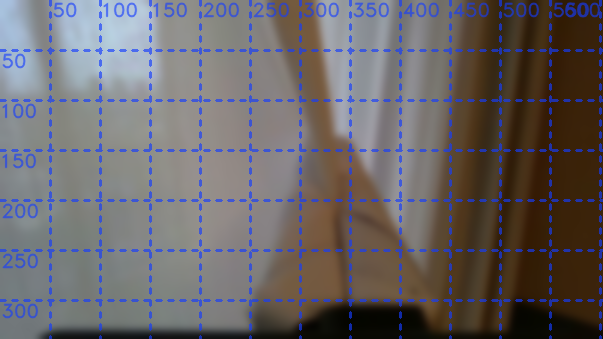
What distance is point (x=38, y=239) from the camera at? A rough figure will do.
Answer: 44 cm.
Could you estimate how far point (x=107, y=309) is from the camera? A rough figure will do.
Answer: 50 cm.
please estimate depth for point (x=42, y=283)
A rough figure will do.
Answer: 45 cm.
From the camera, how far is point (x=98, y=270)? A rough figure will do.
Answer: 48 cm.
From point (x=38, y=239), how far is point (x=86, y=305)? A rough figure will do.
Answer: 13 cm.
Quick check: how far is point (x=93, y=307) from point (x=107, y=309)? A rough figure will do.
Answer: 2 cm.
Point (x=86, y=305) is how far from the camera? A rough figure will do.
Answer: 48 cm.
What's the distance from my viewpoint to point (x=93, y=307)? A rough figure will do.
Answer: 49 cm.
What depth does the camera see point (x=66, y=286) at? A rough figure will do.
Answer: 47 cm.
